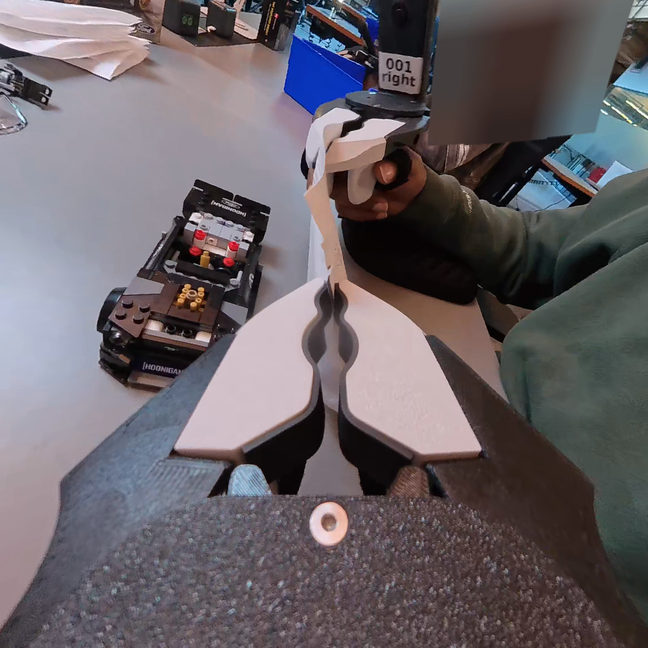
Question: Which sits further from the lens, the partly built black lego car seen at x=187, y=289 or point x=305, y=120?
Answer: point x=305, y=120

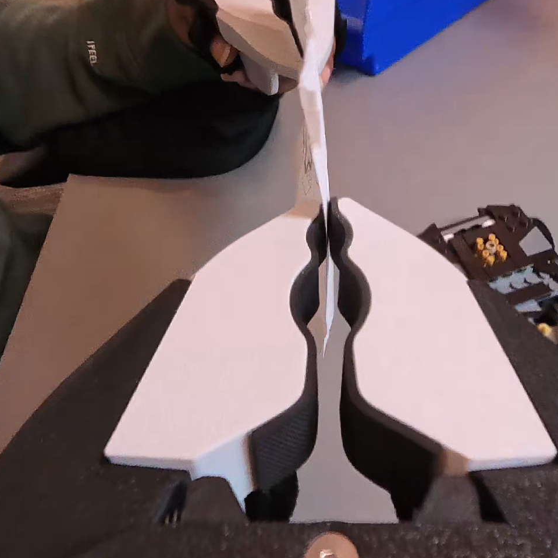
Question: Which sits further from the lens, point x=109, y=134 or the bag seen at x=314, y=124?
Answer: point x=109, y=134

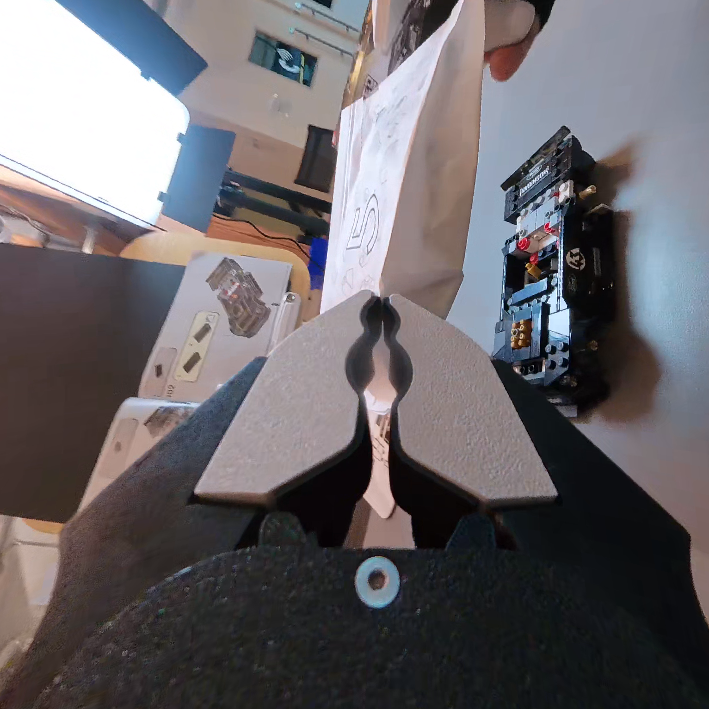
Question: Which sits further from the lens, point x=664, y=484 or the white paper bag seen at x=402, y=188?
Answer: point x=664, y=484

